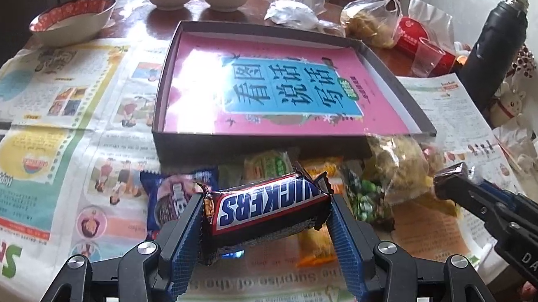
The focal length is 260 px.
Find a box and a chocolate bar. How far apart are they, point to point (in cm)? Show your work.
Box: pixel (239, 88), depth ≈ 28.6 cm
Chocolate bar: pixel (273, 208), depth ≈ 11.4 cm
Offset in the image plane ≈ 9.4 cm
Depth offset = 28.6 − 11.4 = 17.2 cm
Straight-line distance = √(offset in the image plane² + depth offset²) = √(9.4² + 17.2²) = 19.6 cm
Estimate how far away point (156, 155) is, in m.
0.208
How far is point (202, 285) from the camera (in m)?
0.142
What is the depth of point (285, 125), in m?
0.255
